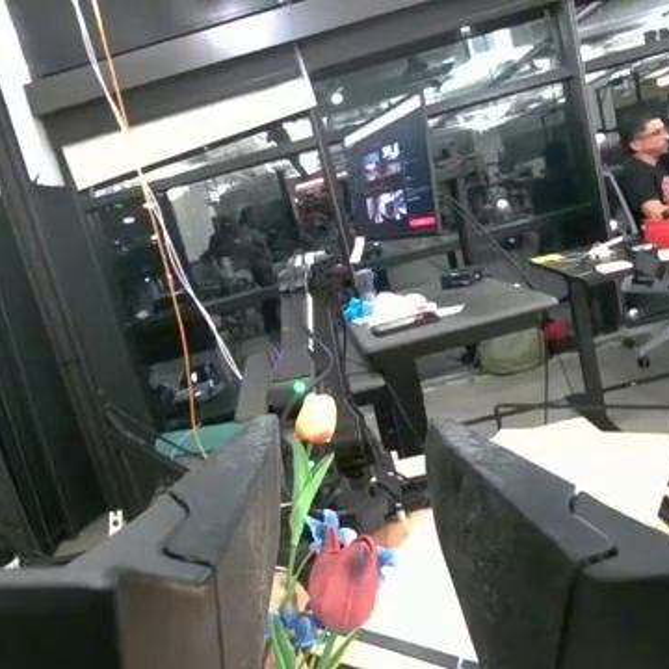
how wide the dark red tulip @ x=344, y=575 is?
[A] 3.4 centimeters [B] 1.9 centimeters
[A] 3.4 centimeters
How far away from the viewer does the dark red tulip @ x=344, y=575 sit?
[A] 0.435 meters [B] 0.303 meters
[B] 0.303 meters
